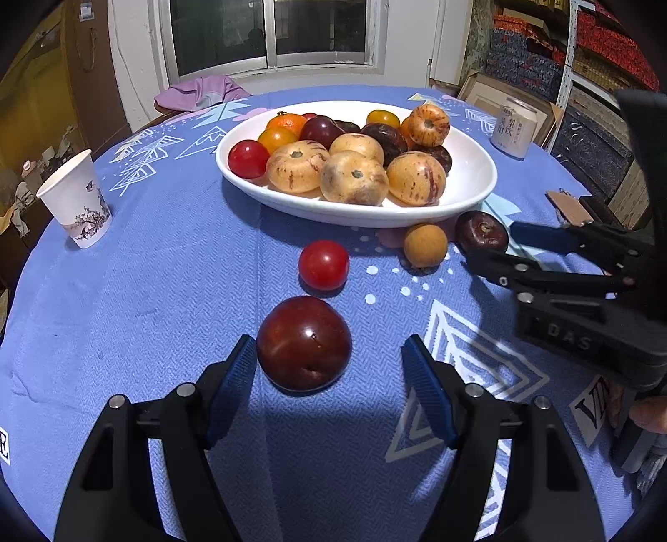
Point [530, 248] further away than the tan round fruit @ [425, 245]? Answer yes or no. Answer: Yes
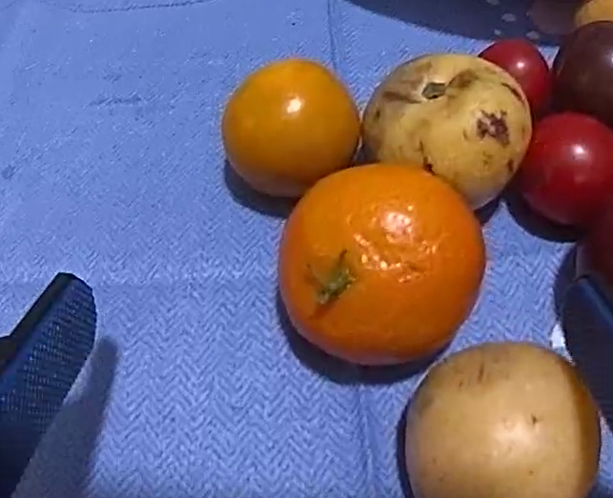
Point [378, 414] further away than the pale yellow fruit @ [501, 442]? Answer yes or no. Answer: Yes
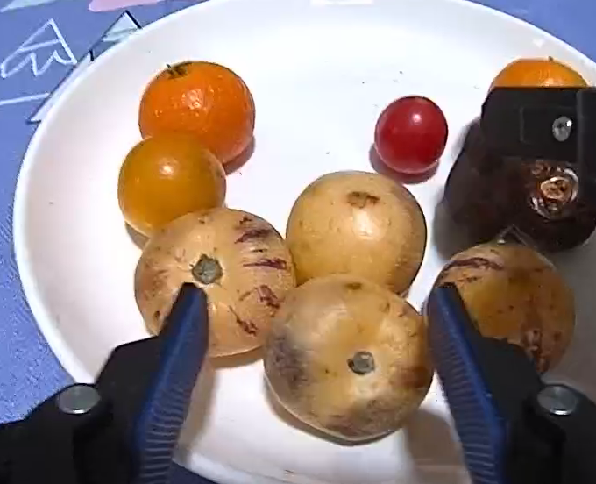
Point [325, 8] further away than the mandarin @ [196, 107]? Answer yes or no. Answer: Yes
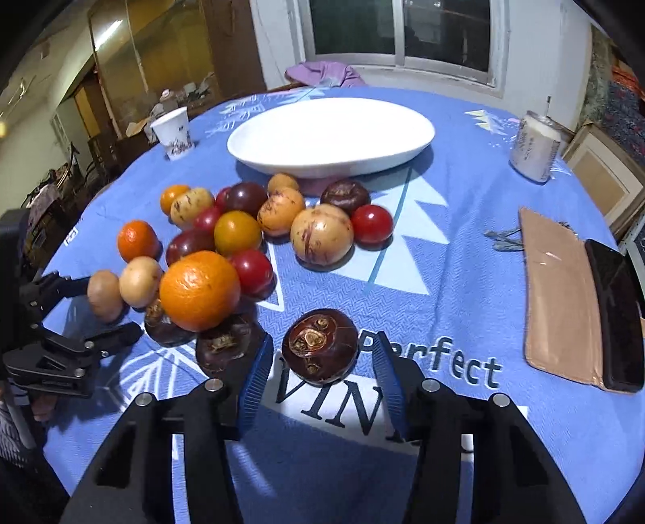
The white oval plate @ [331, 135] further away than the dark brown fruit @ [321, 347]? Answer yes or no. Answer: Yes
